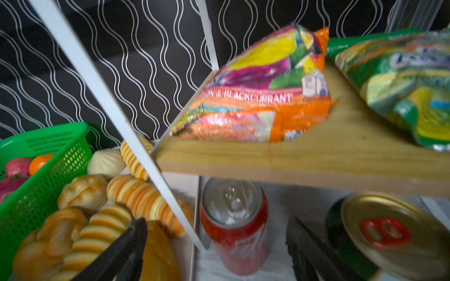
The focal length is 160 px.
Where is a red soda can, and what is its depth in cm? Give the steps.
Position in the image: (233, 206)
Opposite edges: (203, 226), (266, 228)
Span in the image = sqrt((266 - 203)^2 + (228 - 226)^2) = 63 px
Actual span: about 5.4 cm
Depth = focal length * actual span / span in the image = 160 * 5.4 / 63 = 13.7 cm
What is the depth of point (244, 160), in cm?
10.5
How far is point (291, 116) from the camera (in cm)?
9.7
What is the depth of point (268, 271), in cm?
18.6
